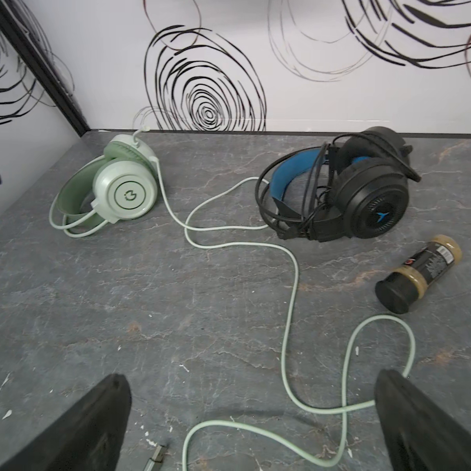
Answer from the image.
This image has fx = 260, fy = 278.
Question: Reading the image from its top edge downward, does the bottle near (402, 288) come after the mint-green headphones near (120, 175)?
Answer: yes

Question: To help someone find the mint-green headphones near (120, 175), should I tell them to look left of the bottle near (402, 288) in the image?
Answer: yes

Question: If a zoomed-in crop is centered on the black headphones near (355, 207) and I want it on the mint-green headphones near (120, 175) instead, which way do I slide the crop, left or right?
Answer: left

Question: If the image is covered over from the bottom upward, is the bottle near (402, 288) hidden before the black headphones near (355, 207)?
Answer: yes

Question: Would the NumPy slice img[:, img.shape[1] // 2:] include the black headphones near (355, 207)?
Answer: yes

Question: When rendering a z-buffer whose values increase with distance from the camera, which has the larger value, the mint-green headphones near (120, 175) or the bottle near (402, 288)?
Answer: the mint-green headphones

